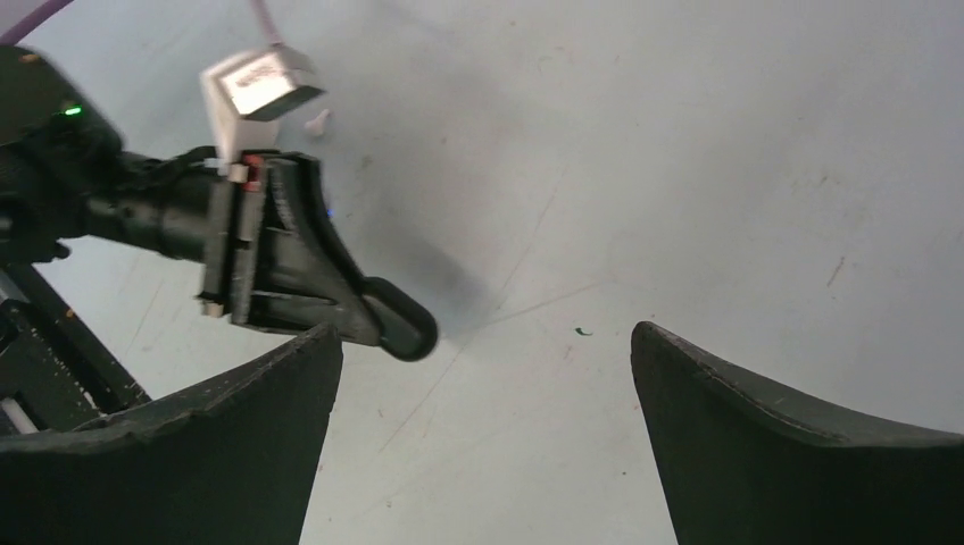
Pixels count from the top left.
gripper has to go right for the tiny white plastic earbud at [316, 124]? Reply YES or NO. NO.
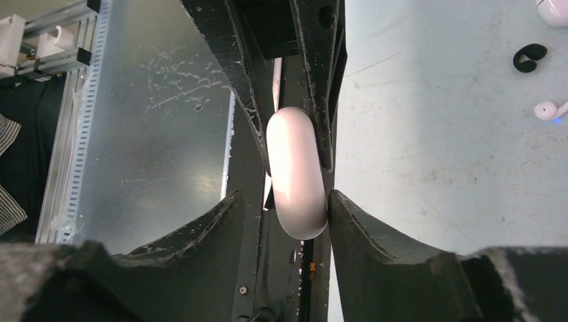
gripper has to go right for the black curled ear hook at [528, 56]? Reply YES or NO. YES.
